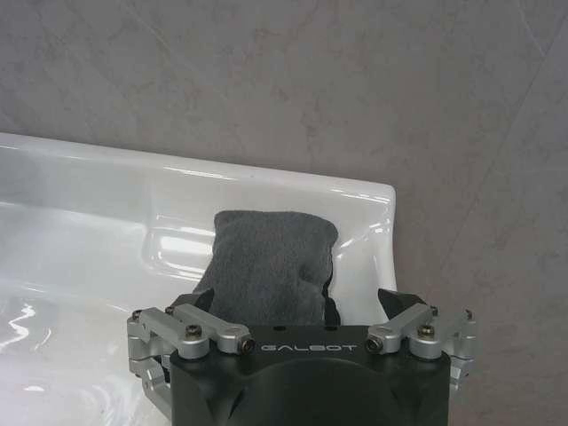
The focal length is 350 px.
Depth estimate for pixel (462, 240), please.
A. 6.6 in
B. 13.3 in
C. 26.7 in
B. 13.3 in
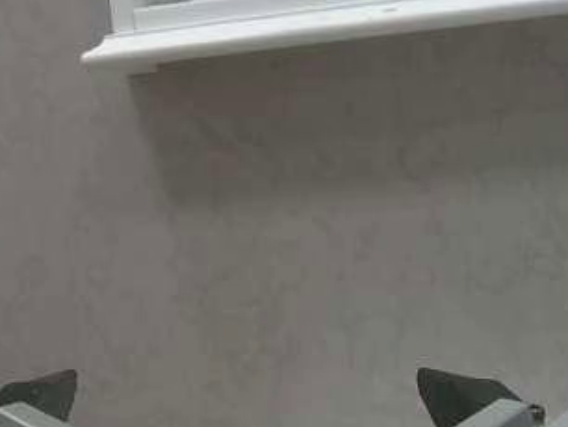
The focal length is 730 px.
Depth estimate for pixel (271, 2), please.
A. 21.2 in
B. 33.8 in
A. 21.2 in
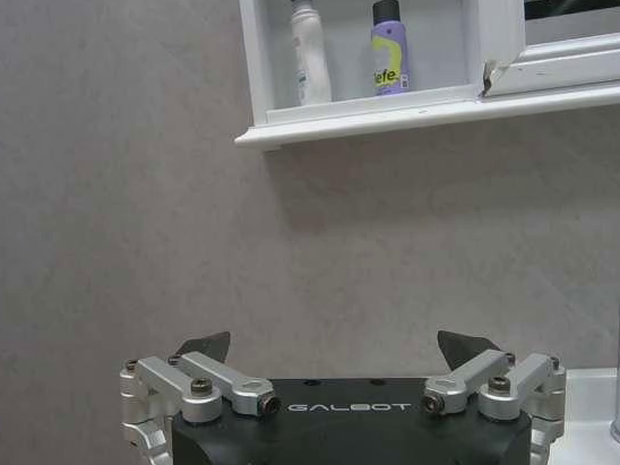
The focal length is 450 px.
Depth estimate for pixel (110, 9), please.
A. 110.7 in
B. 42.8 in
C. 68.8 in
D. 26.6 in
D. 26.6 in
